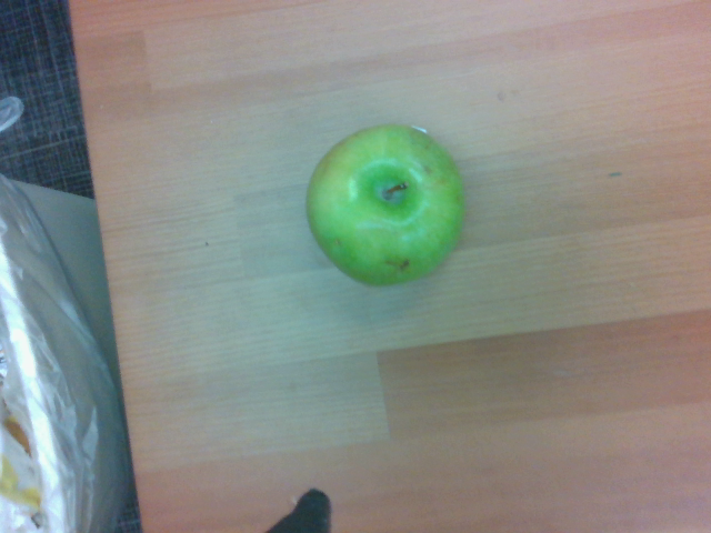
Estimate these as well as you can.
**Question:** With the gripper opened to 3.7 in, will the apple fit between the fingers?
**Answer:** Yes

